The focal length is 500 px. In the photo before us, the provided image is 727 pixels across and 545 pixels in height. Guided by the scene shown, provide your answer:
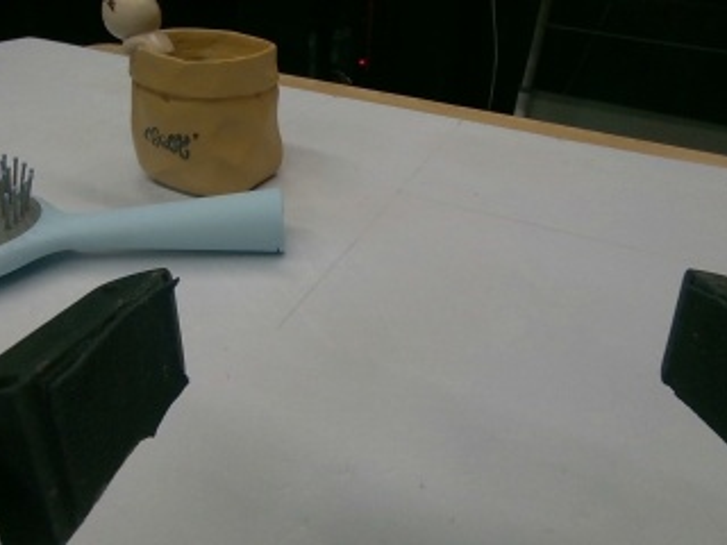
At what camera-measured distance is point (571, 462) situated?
15.5 cm

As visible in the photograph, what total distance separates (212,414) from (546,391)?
0.118 m

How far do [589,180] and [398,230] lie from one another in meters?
0.151

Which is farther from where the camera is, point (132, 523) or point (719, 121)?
point (719, 121)

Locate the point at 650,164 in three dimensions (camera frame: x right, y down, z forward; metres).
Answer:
(0.209, -0.078, 0.349)

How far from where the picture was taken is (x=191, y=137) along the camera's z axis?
26.0 centimetres

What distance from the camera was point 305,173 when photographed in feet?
1.038

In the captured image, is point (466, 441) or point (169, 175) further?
point (169, 175)

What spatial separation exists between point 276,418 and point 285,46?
57.06 inches

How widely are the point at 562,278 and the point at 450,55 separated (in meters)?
1.613

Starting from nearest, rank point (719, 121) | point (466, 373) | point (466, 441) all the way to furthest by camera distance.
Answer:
point (466, 441) < point (466, 373) < point (719, 121)

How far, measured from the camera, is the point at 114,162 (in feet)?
1.049

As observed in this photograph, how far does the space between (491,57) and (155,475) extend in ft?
5.485

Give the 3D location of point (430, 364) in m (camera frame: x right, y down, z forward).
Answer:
(0.026, 0.035, 0.187)

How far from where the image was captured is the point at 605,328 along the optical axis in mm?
207

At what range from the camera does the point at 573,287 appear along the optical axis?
0.754 feet

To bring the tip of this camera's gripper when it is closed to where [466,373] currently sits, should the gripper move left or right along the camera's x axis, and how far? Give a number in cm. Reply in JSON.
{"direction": "right", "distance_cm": 2.6}

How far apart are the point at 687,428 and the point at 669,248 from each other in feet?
0.415

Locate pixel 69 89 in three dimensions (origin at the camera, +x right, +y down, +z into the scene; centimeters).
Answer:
(-25.5, -15.9, 43.5)

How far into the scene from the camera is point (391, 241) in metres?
0.256

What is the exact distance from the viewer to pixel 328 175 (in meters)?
0.316

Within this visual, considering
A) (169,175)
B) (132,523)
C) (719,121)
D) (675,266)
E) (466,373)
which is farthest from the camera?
(719,121)

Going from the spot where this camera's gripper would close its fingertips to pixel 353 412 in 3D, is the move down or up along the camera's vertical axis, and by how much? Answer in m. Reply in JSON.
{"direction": "down", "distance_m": 0.041}

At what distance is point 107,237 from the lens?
0.229m

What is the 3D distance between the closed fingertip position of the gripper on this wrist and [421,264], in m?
0.130

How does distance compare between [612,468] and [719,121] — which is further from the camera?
[719,121]

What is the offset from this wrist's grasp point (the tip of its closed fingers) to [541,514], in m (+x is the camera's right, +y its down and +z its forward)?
(0.039, 0.064, 0.029)
